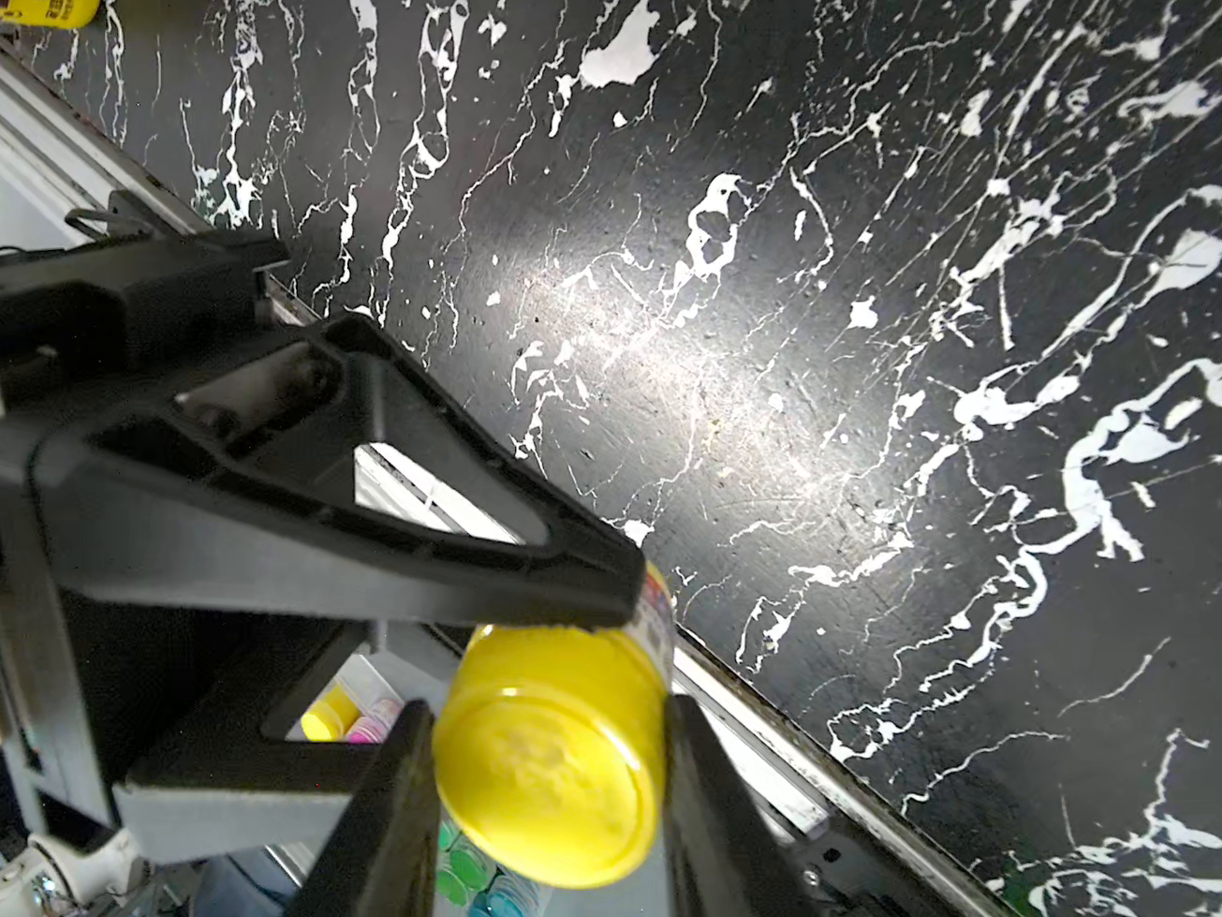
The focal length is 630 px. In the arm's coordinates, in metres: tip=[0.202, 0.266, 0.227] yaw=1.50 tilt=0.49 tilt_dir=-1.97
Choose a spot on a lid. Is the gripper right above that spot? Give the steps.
Lid: at (543, 790)
Where the gripper would land: (562, 731)
Offset right in the picture ~ 0.003 m
Offset up in the picture ~ 0.004 m
Picture right, in the arm's axes = (cos(yaw), sin(yaw)) = (cos(1.50), sin(1.50)) = (0.071, 0.997)
Picture up, in the arm's axes = (-sin(yaw), cos(yaw)) = (-0.997, 0.071)
Move = offset right * picture right + offset up * picture up = 0.003 * (0.071, 0.997) + 0.004 * (-0.997, 0.071) = (-0.004, 0.003) m
Target = tip + move = (0.202, 0.266) + (-0.004, 0.003) = (0.198, 0.269) m
Length of the move = sqrt((-0.004)**2 + 0.003**2) = 0.005 m
Lined up (within 0.02 m)? 0.005 < 0.02, so yes
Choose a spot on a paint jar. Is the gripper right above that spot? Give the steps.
Paint jar: at (550, 731)
Where the gripper would land: (562, 731)
Offset right in the picture ~ 0.004 m
Offset up in the picture ~ 0.012 m
Picture right, in the arm's axes = (cos(yaw), sin(yaw)) = (cos(1.50), sin(1.50)) = (0.071, 0.997)
Picture up, in the arm's axes = (-sin(yaw), cos(yaw)) = (-0.997, 0.071)
Move = offset right * picture right + offset up * picture up = 0.004 * (0.071, 0.997) + 0.012 * (-0.997, 0.071) = (-0.012, 0.005) m
Target = tip + move = (0.202, 0.266) + (-0.012, 0.005) = (0.190, 0.271) m
Length of the move = sqrt((-0.012)**2 + 0.005**2) = 0.013 m
Lined up (within 0.02 m)? 0.013 < 0.02, so yes
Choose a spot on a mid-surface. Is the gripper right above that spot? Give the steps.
Mid-surface: at (893, 172)
Where the gripper would land: (562, 731)
Offset right in the picture ~ 0.032 m
Offset up in the picture ~ 0.072 m
Picture right, in the arm's axes = (cos(yaw), sin(yaw)) = (cos(1.50), sin(1.50)) = (0.071, 0.997)
Picture up, in the arm's axes = (-sin(yaw), cos(yaw)) = (-0.997, 0.071)
Move = offset right * picture right + offset up * picture up = 0.032 * (0.071, 0.997) + 0.072 * (-0.997, 0.071) = (-0.070, 0.037) m
Target = tip + move = (0.202, 0.266) + (-0.070, 0.037) = (0.132, 0.303) m
Length of the move = sqrt((-0.070)**2 + 0.037**2) = 0.079 m
Lined up (within 0.02 m)? 0.079 >= 0.02, so no
